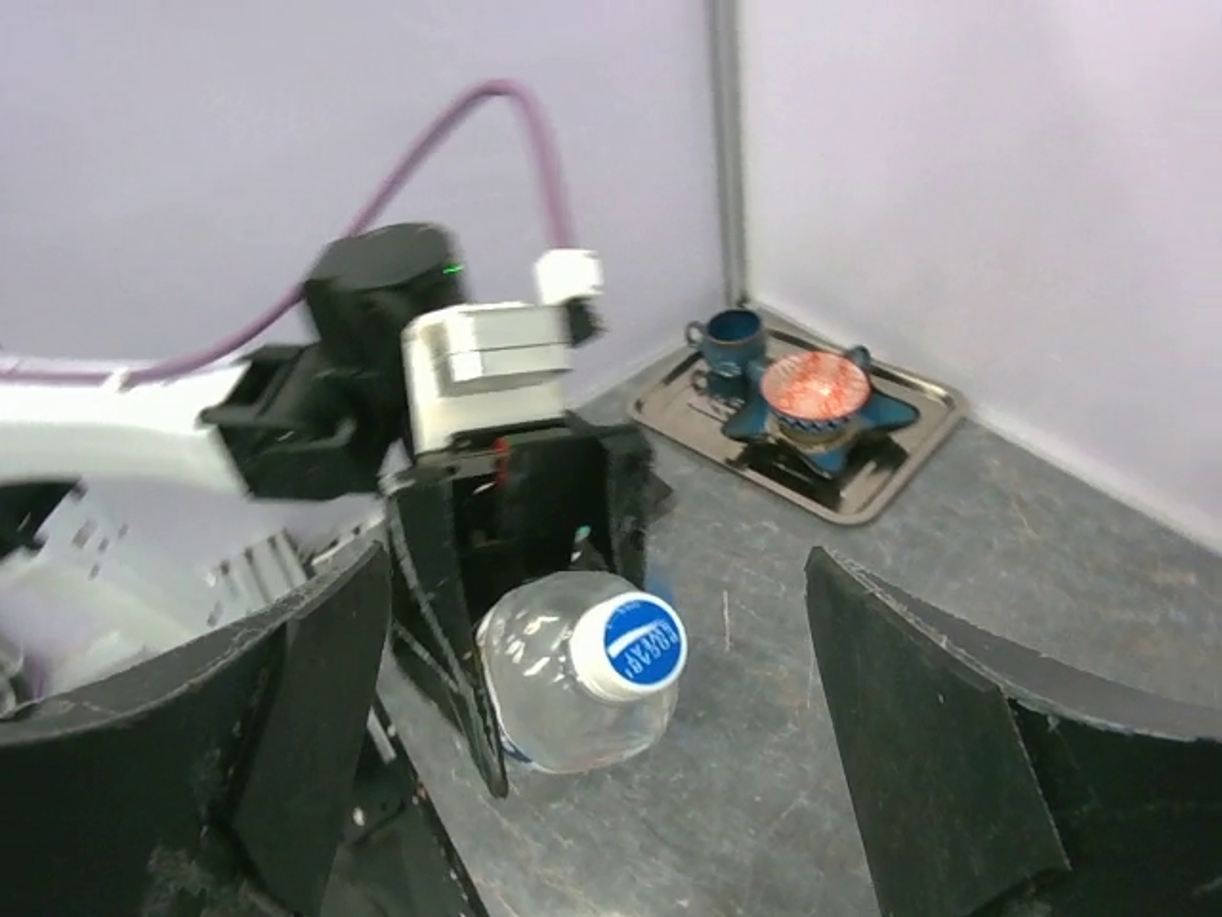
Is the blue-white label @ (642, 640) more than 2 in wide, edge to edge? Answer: No.
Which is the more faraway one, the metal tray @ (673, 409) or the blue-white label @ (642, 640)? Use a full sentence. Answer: Of the metal tray @ (673, 409) and the blue-white label @ (642, 640), the one sitting further away is the metal tray.
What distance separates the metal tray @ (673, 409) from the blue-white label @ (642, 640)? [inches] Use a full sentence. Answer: The blue-white label @ (642, 640) lies at a distance from the metal tray @ (673, 409) of about 29.6 in.
